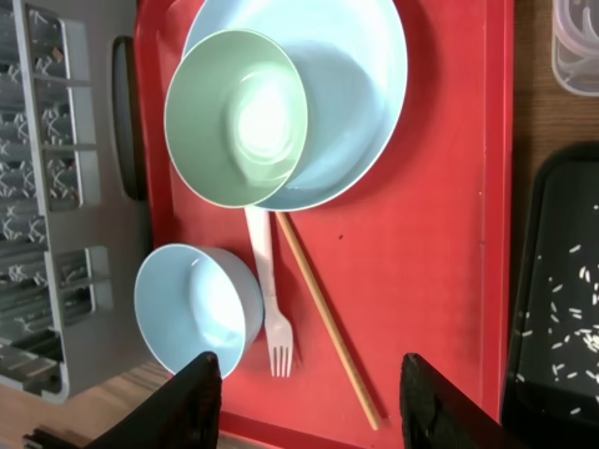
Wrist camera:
Operator: What's the depth to the plate at (340, 36)?
Robot: 285 millimeters.
Operator: lateral/vertical alignment correction for the plate at (340, 36)
Robot: Right by 20 millimeters and up by 73 millimeters.
